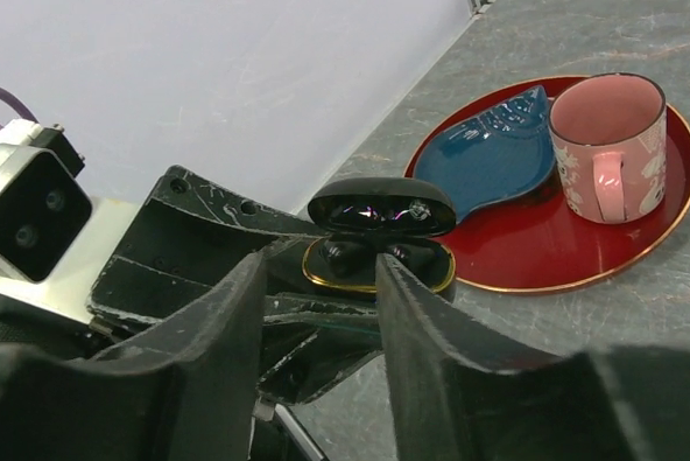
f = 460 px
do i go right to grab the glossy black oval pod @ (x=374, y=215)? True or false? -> True
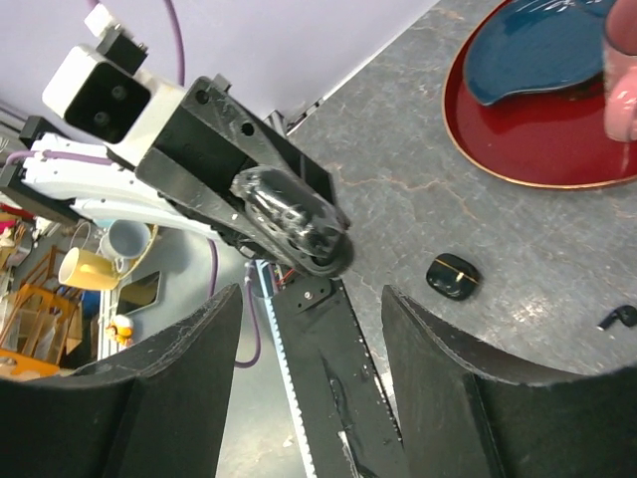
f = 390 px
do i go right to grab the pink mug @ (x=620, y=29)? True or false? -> True
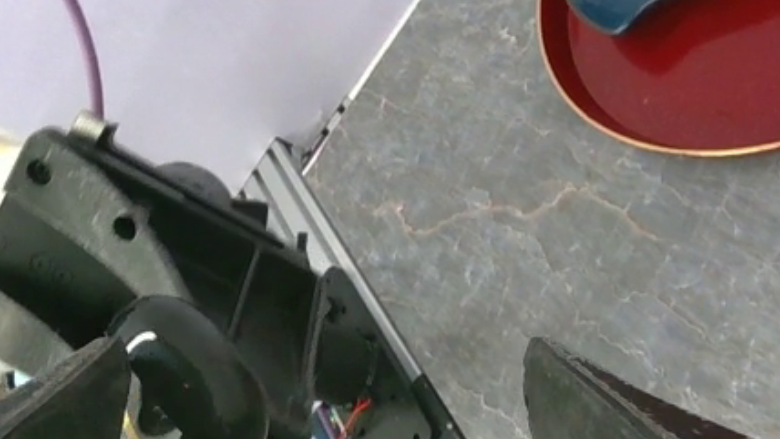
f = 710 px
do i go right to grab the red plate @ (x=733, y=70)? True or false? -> True
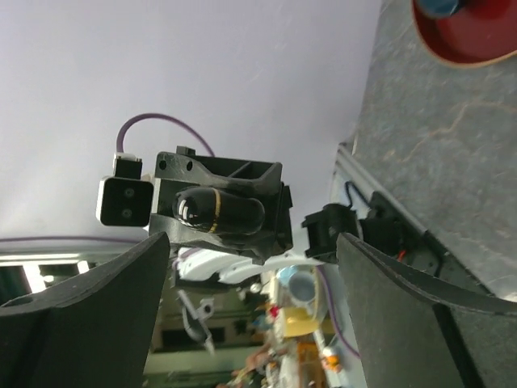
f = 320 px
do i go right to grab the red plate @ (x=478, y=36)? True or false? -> True
